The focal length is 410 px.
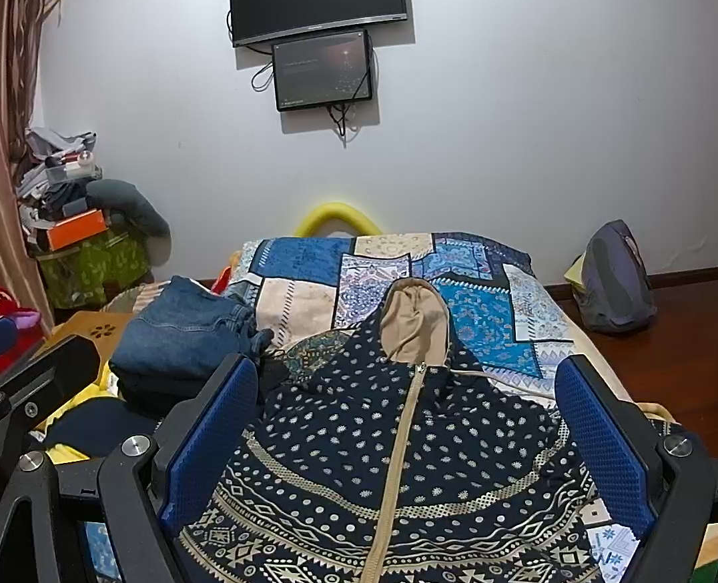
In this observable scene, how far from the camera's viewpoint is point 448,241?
100.5cm

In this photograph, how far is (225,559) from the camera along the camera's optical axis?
0.955 ft

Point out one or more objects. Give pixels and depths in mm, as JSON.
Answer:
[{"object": "patchwork bed cover", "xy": [481, 317], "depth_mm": 768}, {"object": "backpack", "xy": [611, 278], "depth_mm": 1425}, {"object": "navy hooded jacket", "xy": [407, 469], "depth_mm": 428}]

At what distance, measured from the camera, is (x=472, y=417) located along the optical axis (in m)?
0.512

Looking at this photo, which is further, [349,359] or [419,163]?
[419,163]

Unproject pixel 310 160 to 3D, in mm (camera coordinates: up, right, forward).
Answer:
(536, -207, 1635)

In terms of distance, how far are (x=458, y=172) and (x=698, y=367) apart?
49.01 inches

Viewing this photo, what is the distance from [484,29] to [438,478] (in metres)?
1.563

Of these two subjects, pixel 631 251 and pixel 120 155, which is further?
pixel 120 155

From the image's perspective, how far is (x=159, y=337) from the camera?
0.617 m

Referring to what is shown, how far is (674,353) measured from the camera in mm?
1220

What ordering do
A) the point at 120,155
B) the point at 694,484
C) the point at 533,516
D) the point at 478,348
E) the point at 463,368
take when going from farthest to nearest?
the point at 120,155, the point at 478,348, the point at 463,368, the point at 533,516, the point at 694,484

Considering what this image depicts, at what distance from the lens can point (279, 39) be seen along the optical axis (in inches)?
54.37

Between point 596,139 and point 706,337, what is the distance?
3.200ft

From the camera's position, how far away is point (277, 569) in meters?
0.277

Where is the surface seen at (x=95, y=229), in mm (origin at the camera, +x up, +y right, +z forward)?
(227, -1110, 1449)

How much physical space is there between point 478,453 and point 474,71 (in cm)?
143.6

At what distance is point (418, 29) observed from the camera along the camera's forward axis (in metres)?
1.346
